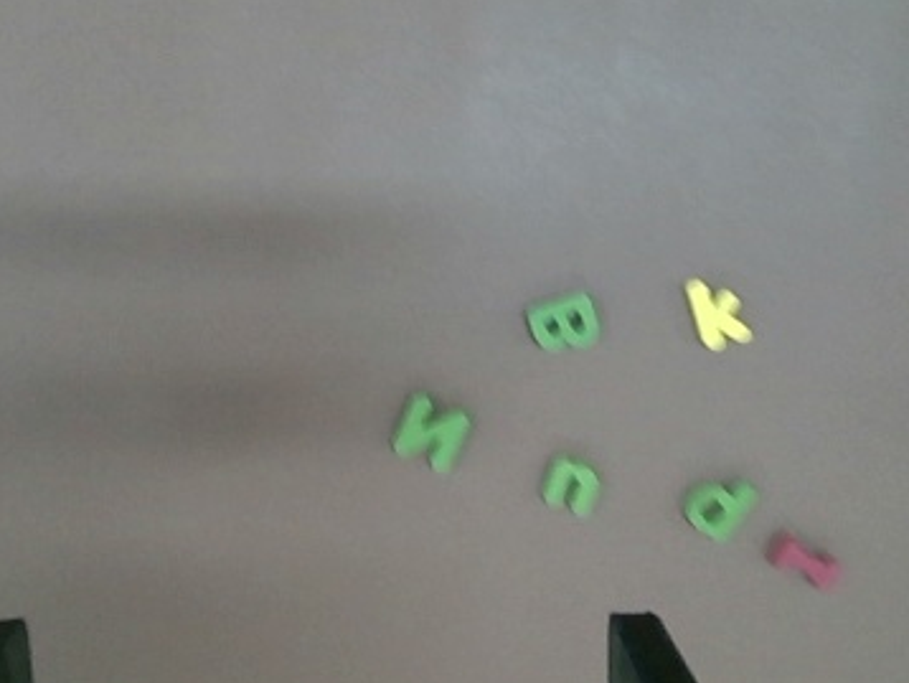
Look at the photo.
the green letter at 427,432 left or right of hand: Right.
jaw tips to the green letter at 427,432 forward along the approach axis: 32 centimeters.
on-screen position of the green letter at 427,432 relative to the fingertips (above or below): Above.
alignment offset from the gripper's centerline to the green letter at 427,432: Right 3 centimeters, then down 6 centimeters.
